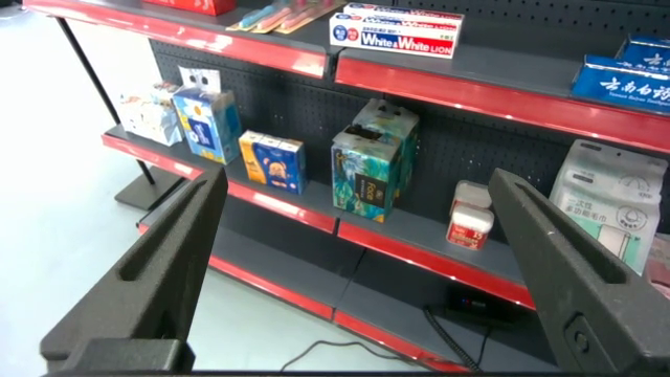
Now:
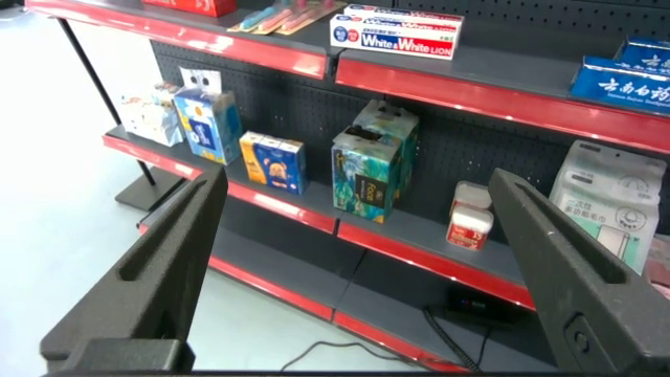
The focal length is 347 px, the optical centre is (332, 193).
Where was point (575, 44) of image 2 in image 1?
[576, 43]
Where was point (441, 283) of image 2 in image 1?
[441, 282]
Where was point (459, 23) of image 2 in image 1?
[459, 21]
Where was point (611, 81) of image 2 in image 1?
[613, 80]
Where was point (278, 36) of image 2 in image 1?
[278, 34]
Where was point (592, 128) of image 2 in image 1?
[592, 127]
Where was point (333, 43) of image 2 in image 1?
[333, 42]
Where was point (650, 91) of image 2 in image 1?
[652, 90]
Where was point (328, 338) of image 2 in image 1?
[328, 338]
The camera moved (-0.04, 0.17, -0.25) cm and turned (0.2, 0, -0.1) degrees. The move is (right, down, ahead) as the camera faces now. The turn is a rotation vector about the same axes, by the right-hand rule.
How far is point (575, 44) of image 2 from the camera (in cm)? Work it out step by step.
In image 1: (576, 43)
Lens distortion: small
Corrected for the turn = (576, 43) rotated by (-0.2, 0, 0.1) degrees = (576, 45)
Shift in x = 576 - 575 = 1 px, too small to triangulate
Depth ≈ 57.9 cm
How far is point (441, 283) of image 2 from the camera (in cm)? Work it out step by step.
In image 1: (441, 282)
Lens distortion: small
Corrected for the turn = (441, 282) rotated by (-0.2, 0, 0.1) degrees = (441, 283)
Shift in x = 441 - 441 = 0 px, too small to triangulate
Depth ≈ 106.8 cm
